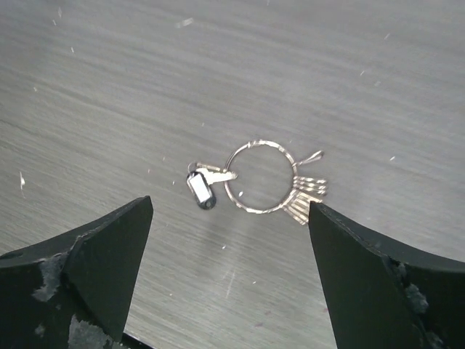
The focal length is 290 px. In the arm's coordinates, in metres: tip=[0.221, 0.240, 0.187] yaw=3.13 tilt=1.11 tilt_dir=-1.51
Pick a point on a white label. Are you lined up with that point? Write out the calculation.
White label: at (197, 183)
Spot straight below the gripper: (252, 225)
Error right in the picture ≈ -0.063 m
Error up in the picture ≈ 0.047 m
Picture right, in the arm's axes = (cos(yaw), sin(yaw)) = (cos(3.13), sin(3.13)) = (-1.000, 0.012)
Picture up, in the arm's axes = (-sin(yaw), cos(yaw)) = (-0.012, -1.000)
Move = error right * picture right + error up * picture up = -0.063 * (-1.000, 0.012) + 0.047 * (-0.012, -1.000) = (0.062, -0.048) m
Goal = tip + move = (0.221, 0.240) + (0.062, -0.048) = (0.283, 0.192) m
Length of the move = sqrt(0.062^2 + (-0.048)^2) = 0.078 m
Lined up (within 0.02 m)? 0.078 >= 0.02, so no
